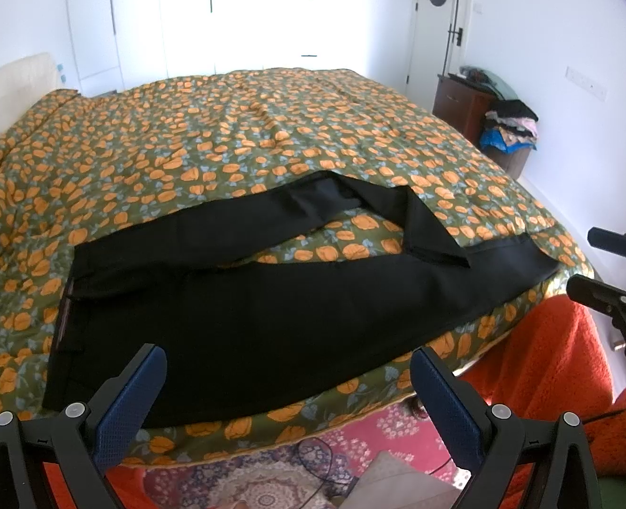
- Find an orange-flowered green duvet. Give the pixel, then the depth in cm.
- x=219, y=140, 77.9 cm
- Estimate depth: the surface at x=395, y=167.
- Maybe 72.1 cm.
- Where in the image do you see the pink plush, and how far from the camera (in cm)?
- I don't see the pink plush anywhere in the frame.
- distance from camera to the surface at x=335, y=474?
- I'd estimate 60.1 cm.
- Is there a brown nightstand in this image? Answer yes or no.
- Yes
